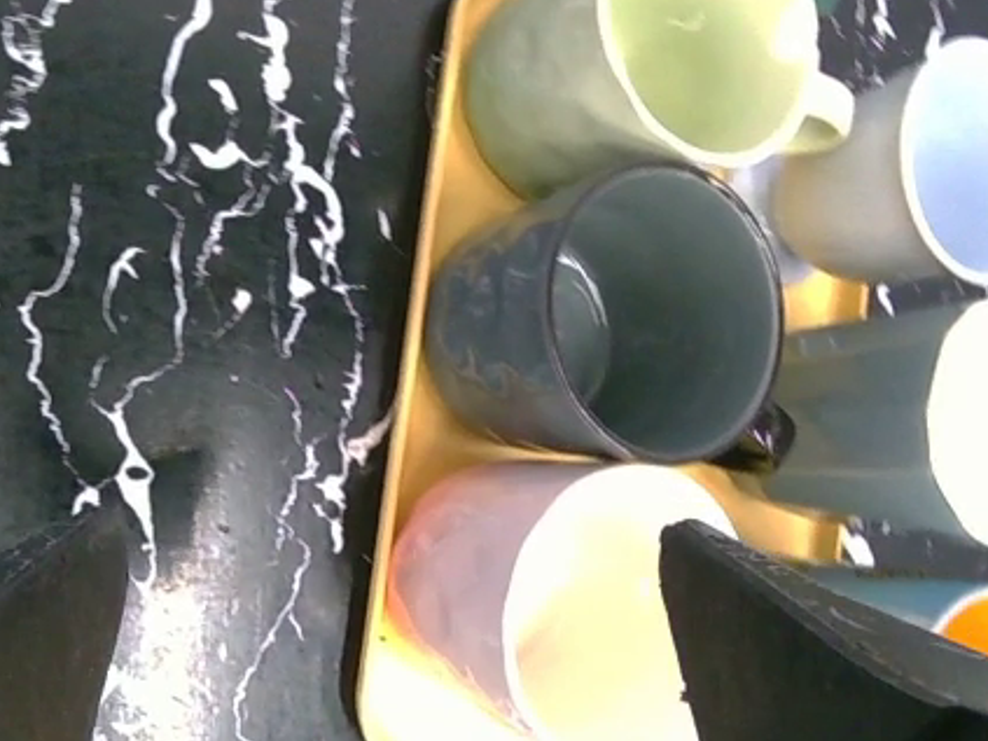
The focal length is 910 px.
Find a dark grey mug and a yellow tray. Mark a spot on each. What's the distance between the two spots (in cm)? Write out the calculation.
Dark grey mug: pixel (610, 321), depth ~ 34.7 cm
Yellow tray: pixel (430, 735), depth ~ 32.7 cm
Offset across the image ~ 16.6 cm
Depth offset = 34.7 - 32.7 = 2.0 cm
Total distance = sqrt(offset across the image**2 + depth offset**2) = sqrt(16.6**2 + 2.0**2) = 16.7 cm
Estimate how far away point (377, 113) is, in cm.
32.3
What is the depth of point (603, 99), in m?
0.266
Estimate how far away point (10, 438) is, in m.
0.272
